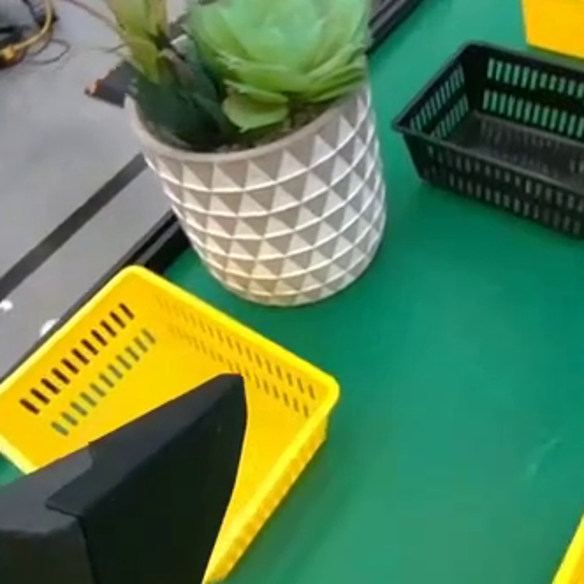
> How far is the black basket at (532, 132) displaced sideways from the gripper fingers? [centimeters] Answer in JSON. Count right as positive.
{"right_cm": 10.7}
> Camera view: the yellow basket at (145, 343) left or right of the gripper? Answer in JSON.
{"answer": "left"}
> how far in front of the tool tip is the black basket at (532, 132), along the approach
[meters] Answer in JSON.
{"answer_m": 0.350}
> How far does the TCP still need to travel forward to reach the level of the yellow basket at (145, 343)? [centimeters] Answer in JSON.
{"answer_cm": 22.2}
